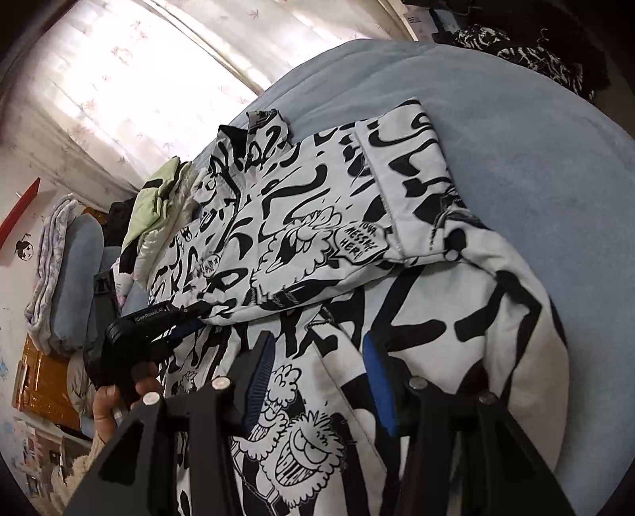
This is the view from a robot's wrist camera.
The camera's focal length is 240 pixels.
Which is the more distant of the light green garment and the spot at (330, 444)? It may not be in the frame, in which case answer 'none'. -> light green garment
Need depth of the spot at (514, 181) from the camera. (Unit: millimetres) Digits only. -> 134
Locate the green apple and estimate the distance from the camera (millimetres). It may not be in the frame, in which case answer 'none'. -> none
